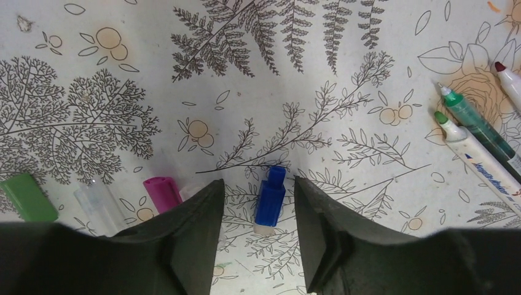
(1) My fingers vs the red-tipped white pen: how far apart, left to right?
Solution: 132 mm to the right
